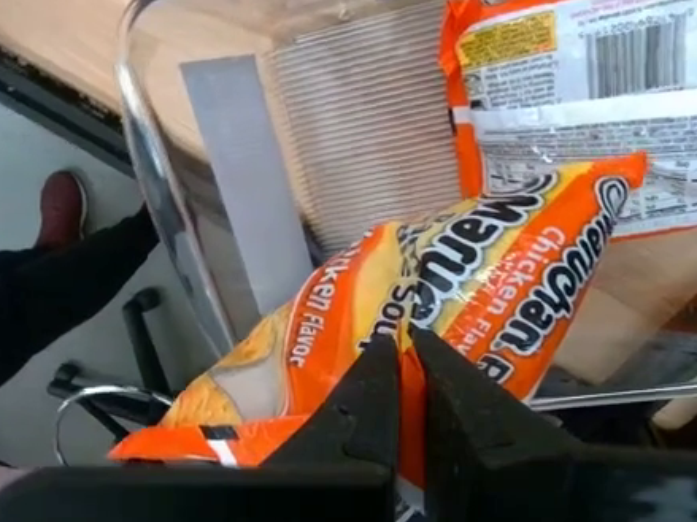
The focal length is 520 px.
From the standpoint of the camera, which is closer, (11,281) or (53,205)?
(11,281)

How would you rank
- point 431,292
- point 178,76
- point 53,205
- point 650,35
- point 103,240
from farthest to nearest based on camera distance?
point 53,205
point 103,240
point 178,76
point 650,35
point 431,292

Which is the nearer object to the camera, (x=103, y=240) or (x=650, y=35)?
(x=650, y=35)

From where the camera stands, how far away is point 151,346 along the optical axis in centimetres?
125.0

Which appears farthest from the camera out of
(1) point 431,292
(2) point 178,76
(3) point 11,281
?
(3) point 11,281

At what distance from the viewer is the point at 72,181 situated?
1156 millimetres

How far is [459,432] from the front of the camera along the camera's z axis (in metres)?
0.067

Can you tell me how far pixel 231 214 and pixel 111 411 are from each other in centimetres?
121.1

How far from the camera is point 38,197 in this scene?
3.951ft

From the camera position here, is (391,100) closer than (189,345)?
Yes

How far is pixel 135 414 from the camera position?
47.51 inches

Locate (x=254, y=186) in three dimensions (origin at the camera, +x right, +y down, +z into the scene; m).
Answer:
(-0.039, -0.031, 0.216)

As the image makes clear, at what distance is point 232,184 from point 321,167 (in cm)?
6.0

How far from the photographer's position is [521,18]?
0.635 ft

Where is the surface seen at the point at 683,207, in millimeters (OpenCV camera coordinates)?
(129, -21, 196)

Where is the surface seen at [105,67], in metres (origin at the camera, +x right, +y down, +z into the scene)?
(-0.119, -0.095, 0.254)

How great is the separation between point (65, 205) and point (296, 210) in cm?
109.2

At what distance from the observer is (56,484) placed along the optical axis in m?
0.034

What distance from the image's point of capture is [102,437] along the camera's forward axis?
1364mm

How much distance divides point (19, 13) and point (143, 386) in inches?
44.50

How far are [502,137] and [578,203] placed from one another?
0.279 ft

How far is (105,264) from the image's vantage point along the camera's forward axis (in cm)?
90.4

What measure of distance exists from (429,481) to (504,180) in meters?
0.160
